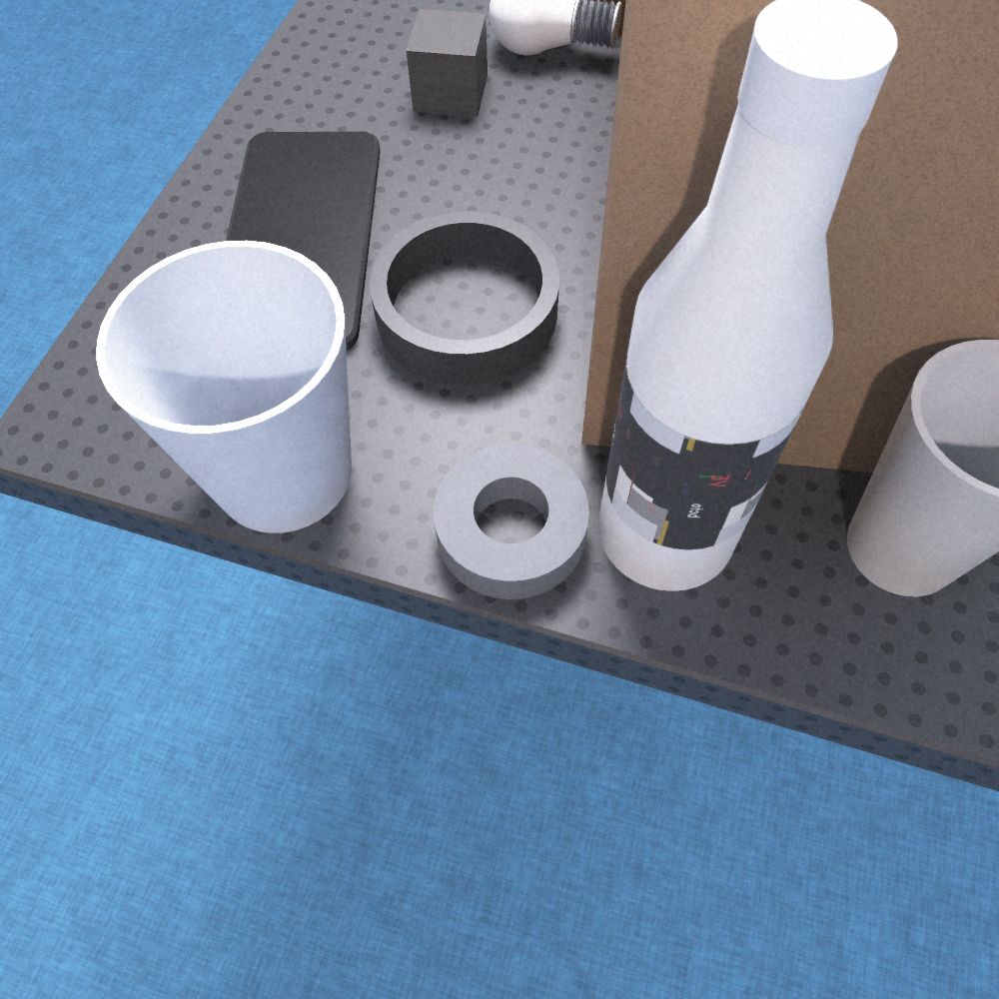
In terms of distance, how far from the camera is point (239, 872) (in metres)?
1.084

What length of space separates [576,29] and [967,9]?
352 mm

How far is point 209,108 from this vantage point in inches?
69.96

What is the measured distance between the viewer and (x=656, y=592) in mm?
379

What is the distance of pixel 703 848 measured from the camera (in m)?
1.089

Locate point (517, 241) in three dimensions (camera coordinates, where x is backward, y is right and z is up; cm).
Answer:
(-45.0, 0.9, 13.0)

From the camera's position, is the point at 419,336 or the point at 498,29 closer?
the point at 419,336

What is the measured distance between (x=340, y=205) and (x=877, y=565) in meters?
0.326

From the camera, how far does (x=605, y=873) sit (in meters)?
1.077

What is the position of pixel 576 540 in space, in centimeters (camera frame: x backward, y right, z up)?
(-37.0, 3.2, -1.7)

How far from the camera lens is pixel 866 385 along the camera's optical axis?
353 mm

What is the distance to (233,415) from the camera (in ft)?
1.334

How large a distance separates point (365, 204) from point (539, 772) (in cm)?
83.6

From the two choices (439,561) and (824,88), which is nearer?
(824,88)

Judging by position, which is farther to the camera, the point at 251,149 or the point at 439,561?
the point at 251,149

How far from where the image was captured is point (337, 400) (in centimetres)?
33.8

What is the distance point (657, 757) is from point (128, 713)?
2.284ft

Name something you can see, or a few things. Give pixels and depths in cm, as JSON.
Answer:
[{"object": "cube", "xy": [448, 62], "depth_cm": 50.1}]
